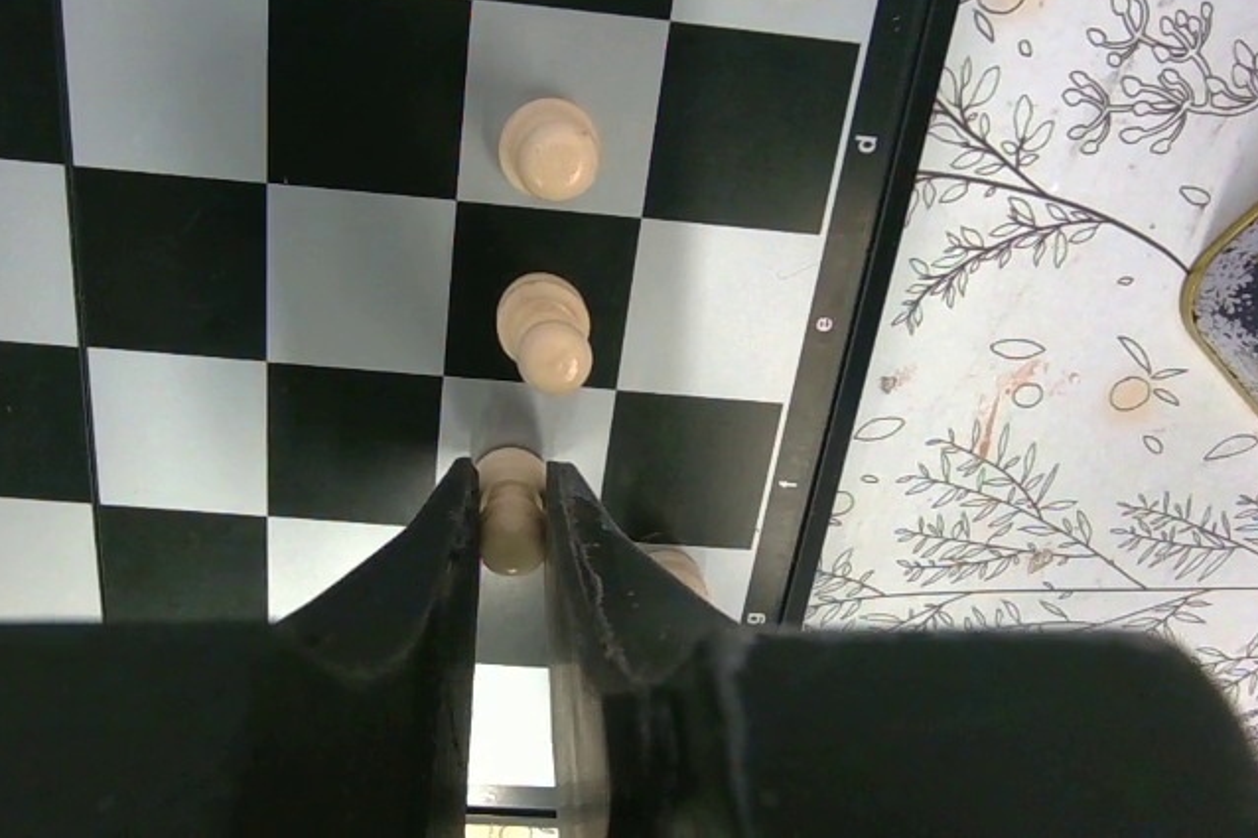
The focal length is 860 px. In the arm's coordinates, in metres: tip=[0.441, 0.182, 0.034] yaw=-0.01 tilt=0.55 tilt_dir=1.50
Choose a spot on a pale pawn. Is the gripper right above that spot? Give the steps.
Pale pawn: pixel (513, 519)
Where the gripper would land: (516, 479)
Offset right in the image ≈ 0.000 m
Offset up in the image ≈ -0.001 m
Image right, in the arm's axes = (cos(yaw), sin(yaw)) = (cos(-0.01), sin(-0.01)) = (1.000, -0.010)
Image up, in the arm's axes = (-sin(yaw), cos(yaw)) = (0.010, 1.000)
Move = offset right × image right + offset up × image up = 0.000 × (1.000, -0.010) + (-0.001) × (0.010, 1.000) = (0.000, -0.001) m
Target = tip + move = (0.441, 0.182) + (0.000, -0.001) = (0.441, 0.181) m
Length of the move = √(0.000² + (-0.001)²) = 0.001 m
Lined up (within 0.02 m)? 0.001 < 0.02, so yes
